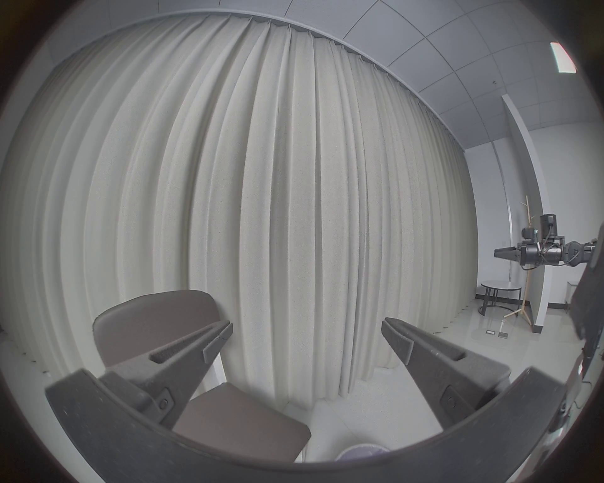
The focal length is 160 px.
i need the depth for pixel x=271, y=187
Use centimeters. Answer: 63.2 cm
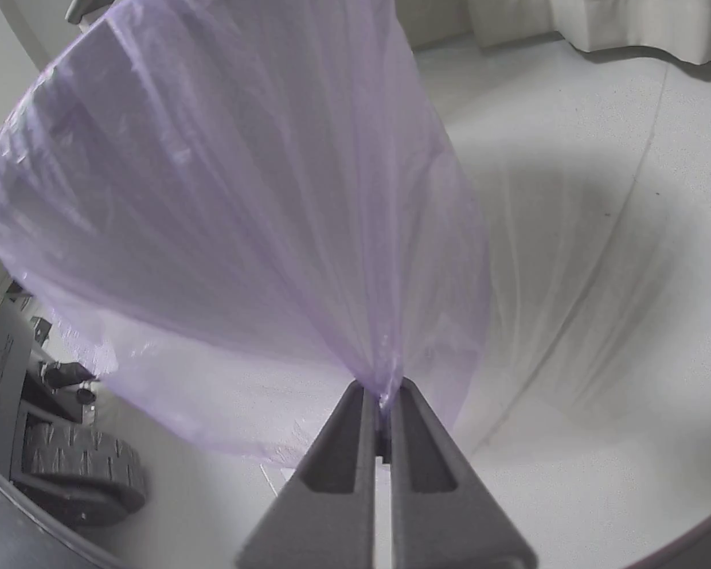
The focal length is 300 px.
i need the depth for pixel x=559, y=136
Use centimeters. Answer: 26.1 cm
